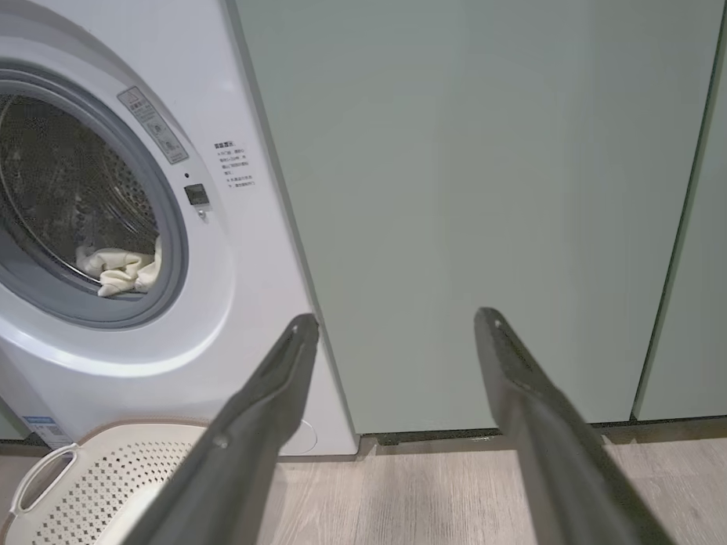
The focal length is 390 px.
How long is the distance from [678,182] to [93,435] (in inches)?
33.54

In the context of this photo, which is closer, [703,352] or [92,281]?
[703,352]

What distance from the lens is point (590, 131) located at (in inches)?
13.40

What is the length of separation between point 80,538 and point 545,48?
0.869m

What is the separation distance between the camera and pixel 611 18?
0.294m

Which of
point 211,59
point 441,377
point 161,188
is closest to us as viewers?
point 211,59

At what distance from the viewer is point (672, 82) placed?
12.21 inches

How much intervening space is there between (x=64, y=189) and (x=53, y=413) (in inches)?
14.75

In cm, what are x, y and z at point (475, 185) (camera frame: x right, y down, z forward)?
(11.2, -8.8, 37.8)

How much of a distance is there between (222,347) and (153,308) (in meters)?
0.106

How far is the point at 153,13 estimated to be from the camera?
1.120 feet

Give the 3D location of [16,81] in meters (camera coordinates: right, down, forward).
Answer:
(-0.355, -0.195, 0.402)

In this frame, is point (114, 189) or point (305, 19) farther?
point (114, 189)

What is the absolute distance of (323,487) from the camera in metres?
0.615

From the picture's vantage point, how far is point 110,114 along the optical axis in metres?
0.410

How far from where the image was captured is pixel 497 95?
33.5 centimetres

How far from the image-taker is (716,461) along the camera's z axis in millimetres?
517

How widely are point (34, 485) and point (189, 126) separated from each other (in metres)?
0.550

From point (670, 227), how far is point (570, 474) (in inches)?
17.11

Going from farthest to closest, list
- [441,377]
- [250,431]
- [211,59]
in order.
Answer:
1. [441,377]
2. [211,59]
3. [250,431]

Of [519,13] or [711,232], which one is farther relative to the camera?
[711,232]

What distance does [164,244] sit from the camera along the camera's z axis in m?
0.480

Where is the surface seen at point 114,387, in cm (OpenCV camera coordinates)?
(-37.7, 17.5, 60.4)
